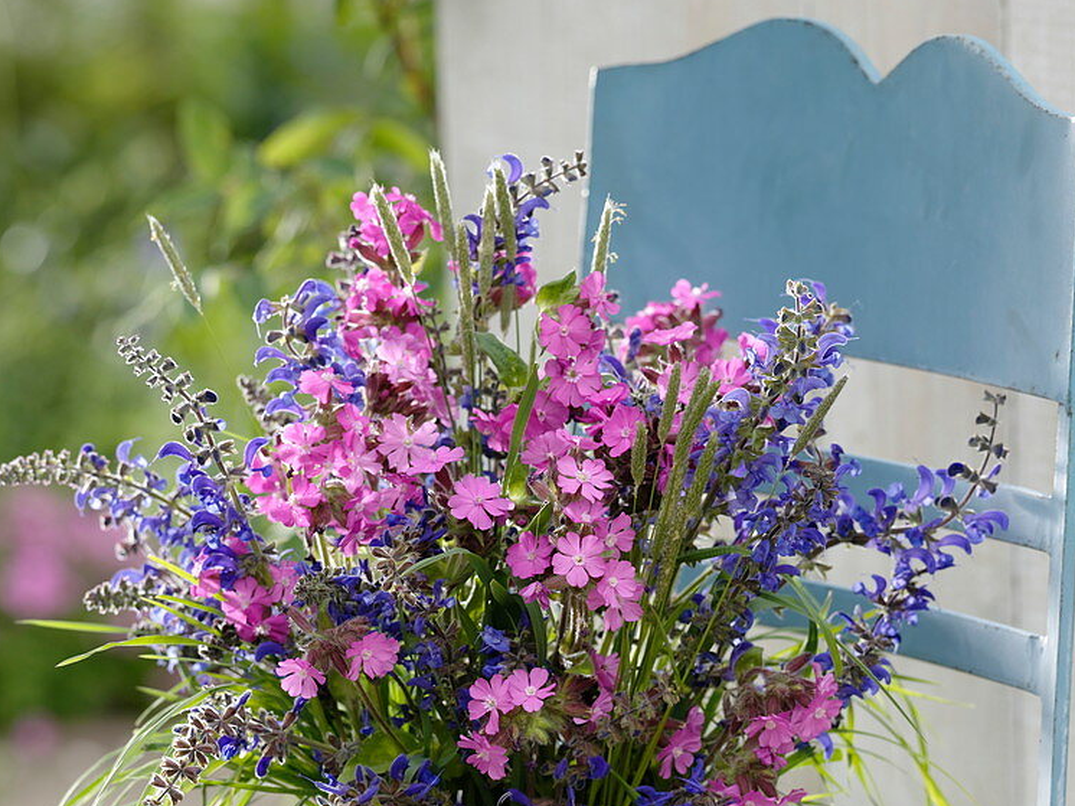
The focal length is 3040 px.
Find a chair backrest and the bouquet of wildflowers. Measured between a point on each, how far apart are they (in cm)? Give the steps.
Chair backrest: at (911, 280), depth ≈ 146.2 cm
Bouquet of wildflowers: at (490, 583), depth ≈ 130.1 cm
Gap in the image plane ≈ 24.9 cm
Depth gap = 146.2 − 130.1 = 16.1 cm
Distance = √(gap in the image plane² + depth gap²) = √(24.9² + 16.1²) = 29.7 cm
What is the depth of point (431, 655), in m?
1.289
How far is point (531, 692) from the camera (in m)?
1.257
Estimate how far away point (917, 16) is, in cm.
174.0
